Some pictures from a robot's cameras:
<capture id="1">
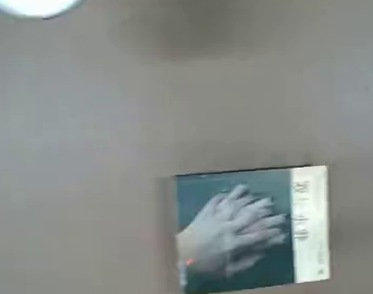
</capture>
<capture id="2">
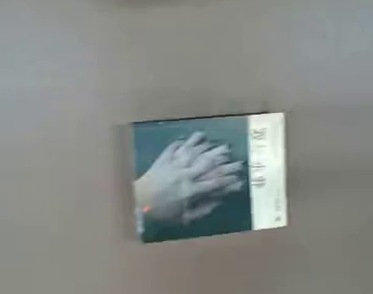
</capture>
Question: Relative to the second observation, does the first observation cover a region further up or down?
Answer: up

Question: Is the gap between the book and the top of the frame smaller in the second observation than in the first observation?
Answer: yes

